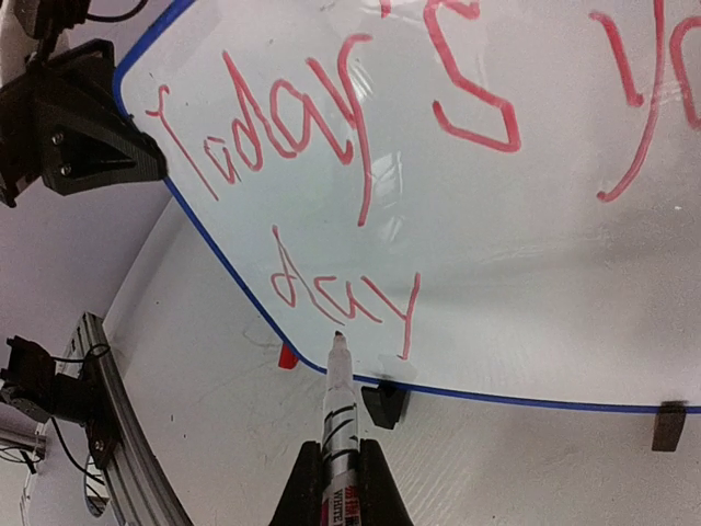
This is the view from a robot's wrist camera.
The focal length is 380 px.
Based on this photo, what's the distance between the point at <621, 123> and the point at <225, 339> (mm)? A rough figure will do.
345

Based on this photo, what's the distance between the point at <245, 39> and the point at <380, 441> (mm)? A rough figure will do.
222

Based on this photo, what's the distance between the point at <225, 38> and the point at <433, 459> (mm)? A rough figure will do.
227

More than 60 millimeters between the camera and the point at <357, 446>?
Yes

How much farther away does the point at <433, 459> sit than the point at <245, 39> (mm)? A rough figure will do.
97

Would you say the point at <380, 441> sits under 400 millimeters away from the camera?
Yes

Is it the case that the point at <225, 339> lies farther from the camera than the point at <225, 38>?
Yes

